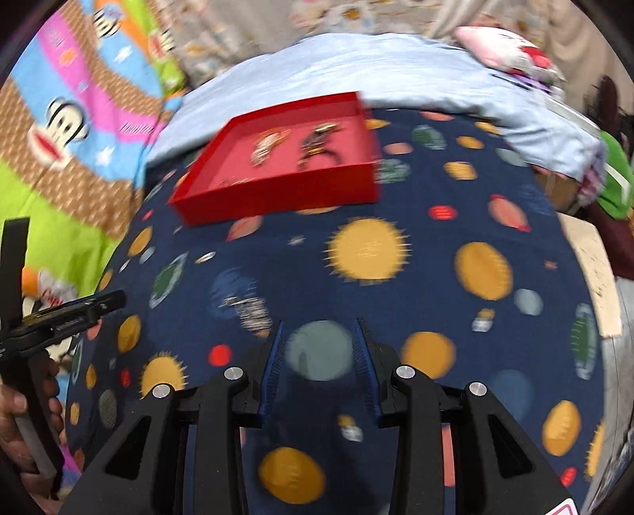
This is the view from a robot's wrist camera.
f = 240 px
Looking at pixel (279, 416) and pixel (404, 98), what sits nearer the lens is pixel (279, 416).
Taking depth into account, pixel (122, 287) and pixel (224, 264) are 19 centimeters apart.
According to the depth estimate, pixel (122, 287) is 27 centimeters from the camera.
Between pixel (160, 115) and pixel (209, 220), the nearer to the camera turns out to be pixel (209, 220).
